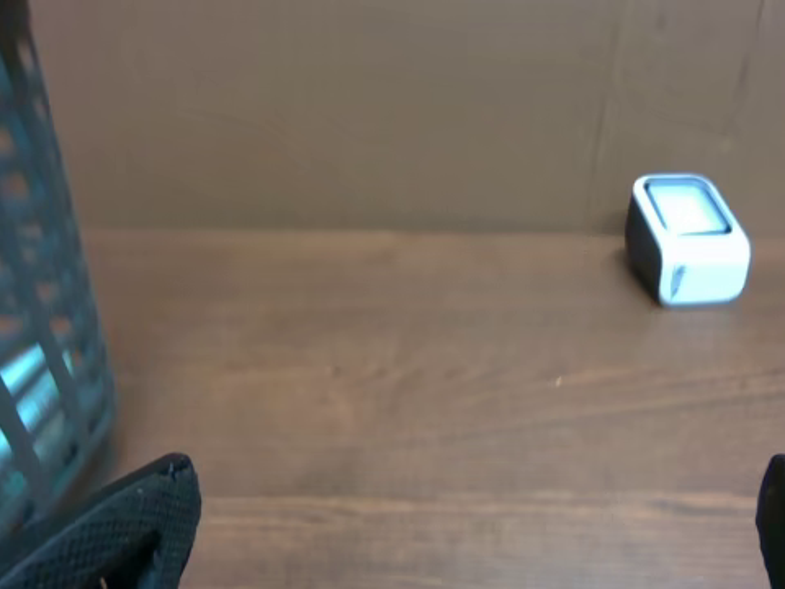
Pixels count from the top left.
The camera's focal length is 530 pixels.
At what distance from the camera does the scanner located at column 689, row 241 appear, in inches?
19.5in
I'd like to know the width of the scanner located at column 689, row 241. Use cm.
11.8cm
